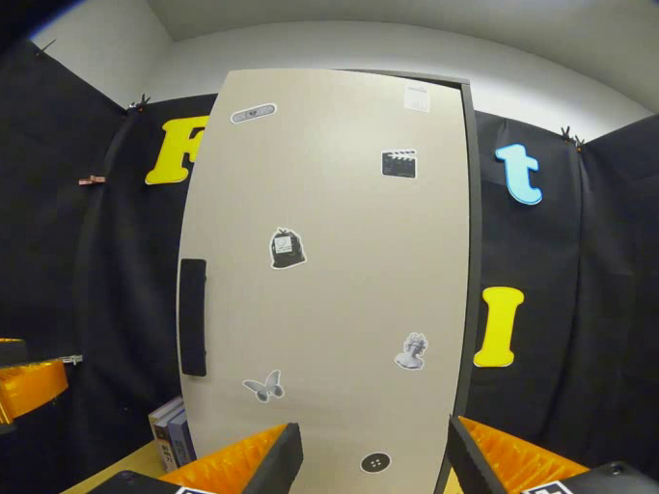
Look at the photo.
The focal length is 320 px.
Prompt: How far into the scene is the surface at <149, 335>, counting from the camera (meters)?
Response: 0.703 m.

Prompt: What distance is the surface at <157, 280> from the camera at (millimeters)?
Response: 755 mm.

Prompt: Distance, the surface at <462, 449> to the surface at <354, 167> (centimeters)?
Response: 28.1 cm.

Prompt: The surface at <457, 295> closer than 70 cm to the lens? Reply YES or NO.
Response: YES.

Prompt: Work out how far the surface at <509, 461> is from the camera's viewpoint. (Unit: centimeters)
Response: 7.2 cm.

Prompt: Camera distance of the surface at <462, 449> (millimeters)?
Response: 96 mm.

